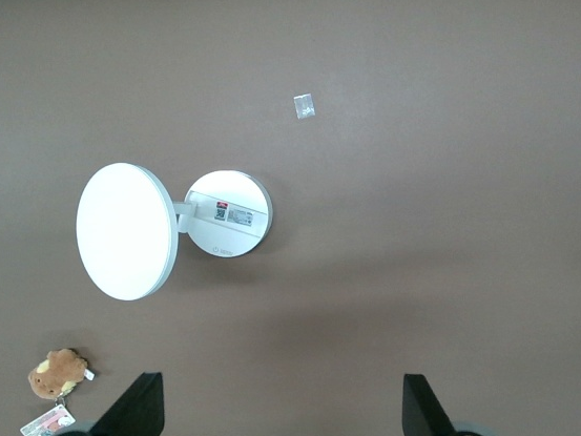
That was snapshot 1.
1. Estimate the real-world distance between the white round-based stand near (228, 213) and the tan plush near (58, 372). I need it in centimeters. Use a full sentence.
The vector from the white round-based stand near (228, 213) to the tan plush near (58, 372) has a length of 35.0 centimeters.
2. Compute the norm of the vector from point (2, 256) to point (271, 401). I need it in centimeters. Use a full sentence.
The actual distance between point (2, 256) and point (271, 401) is close to 46.2 centimeters.
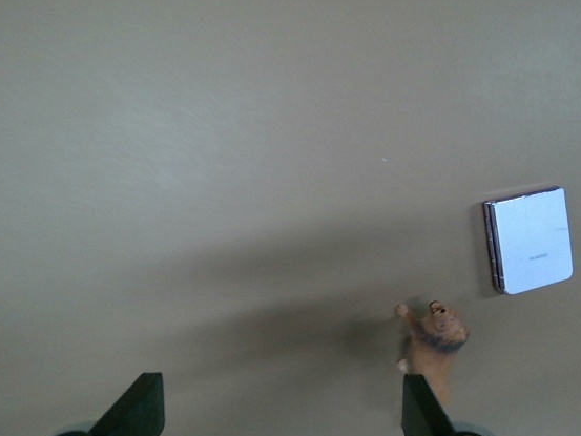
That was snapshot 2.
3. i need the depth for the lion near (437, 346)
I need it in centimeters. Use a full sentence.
The lion near (437, 346) sits 29.3 centimeters from the camera.
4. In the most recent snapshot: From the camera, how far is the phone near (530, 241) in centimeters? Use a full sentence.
The phone near (530, 241) appears at a camera distance of 34.7 centimeters.
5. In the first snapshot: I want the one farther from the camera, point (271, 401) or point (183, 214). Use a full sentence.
Out of point (271, 401) and point (183, 214), the one further from the camera is point (271, 401).
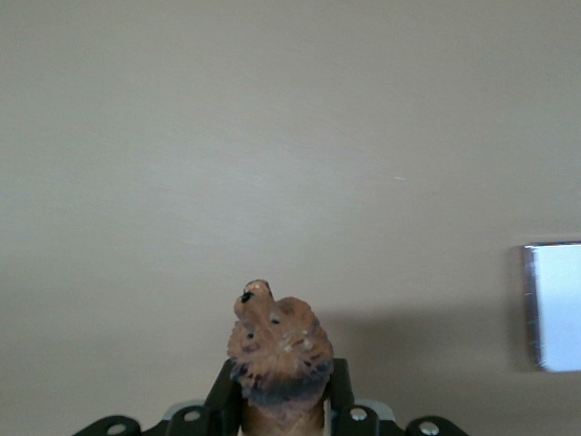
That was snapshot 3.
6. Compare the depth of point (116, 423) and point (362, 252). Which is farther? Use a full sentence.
Of the pair point (116, 423) and point (362, 252), the one farther out is point (362, 252).
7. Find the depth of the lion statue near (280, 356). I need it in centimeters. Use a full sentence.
The camera's distance to the lion statue near (280, 356) comes out to 12.1 centimeters.
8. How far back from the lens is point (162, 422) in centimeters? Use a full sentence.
In this image, the depth of point (162, 422) is roughly 12.1 centimeters.
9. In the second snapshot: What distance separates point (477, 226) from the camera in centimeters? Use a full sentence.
The camera's distance to point (477, 226) comes out to 35.7 centimeters.
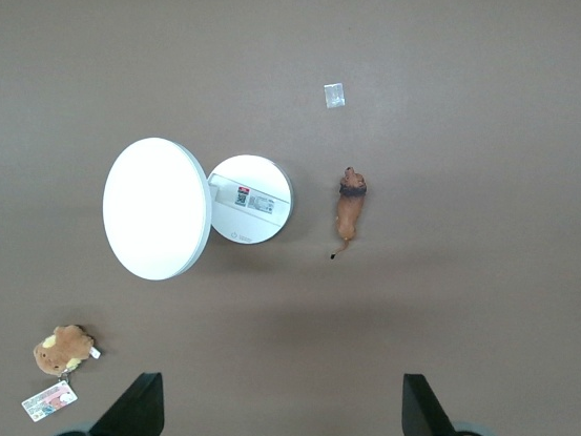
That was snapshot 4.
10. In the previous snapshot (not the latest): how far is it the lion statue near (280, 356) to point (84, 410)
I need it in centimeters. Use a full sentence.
A string stretched from the lion statue near (280, 356) to point (84, 410) would measure 24.9 centimeters.
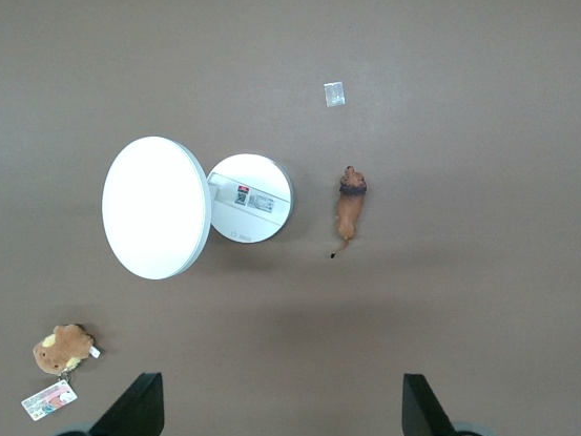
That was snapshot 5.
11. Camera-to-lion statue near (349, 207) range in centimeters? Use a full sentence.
Measured from the camera, the lion statue near (349, 207) is 50.2 centimeters away.
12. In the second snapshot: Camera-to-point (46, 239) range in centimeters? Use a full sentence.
As far as I can tell, point (46, 239) is 31.1 centimeters from the camera.
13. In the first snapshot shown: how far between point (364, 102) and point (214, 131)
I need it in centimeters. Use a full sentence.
Point (364, 102) and point (214, 131) are 21.0 centimeters apart.
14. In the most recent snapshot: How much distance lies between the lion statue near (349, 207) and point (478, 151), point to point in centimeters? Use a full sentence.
Going straight from the lion statue near (349, 207) to point (478, 151) covers 19.5 centimeters.
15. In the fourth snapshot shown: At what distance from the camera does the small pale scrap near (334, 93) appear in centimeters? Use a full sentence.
The picture puts the small pale scrap near (334, 93) at a depth of 54.3 centimeters.
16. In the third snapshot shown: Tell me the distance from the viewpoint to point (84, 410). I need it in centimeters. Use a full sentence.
Along the camera's viewing axis, point (84, 410) is 29.7 centimeters out.
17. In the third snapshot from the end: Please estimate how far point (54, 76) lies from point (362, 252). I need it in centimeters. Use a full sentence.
The segment joining point (54, 76) and point (362, 252) has a length of 26.3 centimeters.
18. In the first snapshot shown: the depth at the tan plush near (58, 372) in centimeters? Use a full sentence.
The picture puts the tan plush near (58, 372) at a depth of 60.4 centimeters.
